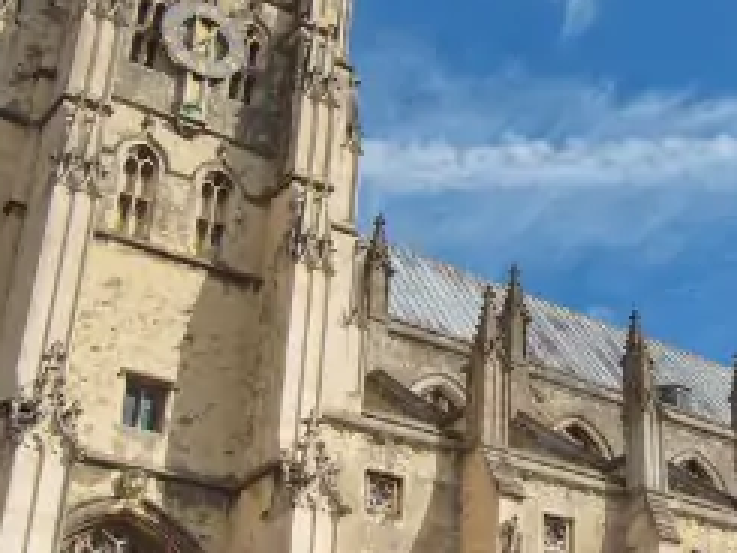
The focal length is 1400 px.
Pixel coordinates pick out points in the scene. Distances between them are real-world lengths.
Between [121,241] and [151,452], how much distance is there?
373 cm

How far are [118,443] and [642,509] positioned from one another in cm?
919

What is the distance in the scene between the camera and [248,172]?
1049 inches

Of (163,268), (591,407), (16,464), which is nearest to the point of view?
(16,464)

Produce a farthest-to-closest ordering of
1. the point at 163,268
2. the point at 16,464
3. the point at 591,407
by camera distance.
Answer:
the point at 591,407
the point at 163,268
the point at 16,464

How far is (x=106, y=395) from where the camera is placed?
76.0 feet

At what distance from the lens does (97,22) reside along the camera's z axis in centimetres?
2628

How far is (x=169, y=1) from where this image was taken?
28.0 meters

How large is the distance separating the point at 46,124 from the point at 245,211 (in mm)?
3609

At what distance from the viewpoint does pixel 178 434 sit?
23468 millimetres

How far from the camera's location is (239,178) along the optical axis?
26.5 m

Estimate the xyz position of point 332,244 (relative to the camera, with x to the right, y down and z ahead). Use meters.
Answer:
(-0.58, -0.54, 25.09)

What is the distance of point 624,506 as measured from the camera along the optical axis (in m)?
25.6

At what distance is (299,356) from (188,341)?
2.04m

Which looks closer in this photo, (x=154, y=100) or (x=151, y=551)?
(x=151, y=551)

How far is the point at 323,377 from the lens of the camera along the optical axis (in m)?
23.7

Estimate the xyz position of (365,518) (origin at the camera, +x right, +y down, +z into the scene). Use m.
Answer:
(-0.03, 3.95, 23.09)

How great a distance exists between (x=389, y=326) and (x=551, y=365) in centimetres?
518

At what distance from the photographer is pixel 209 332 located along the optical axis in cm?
2463

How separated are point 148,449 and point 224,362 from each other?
222 cm

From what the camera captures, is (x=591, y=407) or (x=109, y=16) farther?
(x=591, y=407)

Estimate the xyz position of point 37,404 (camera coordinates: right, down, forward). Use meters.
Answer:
(-4.60, 1.85, 21.17)

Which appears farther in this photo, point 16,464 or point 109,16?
point 109,16
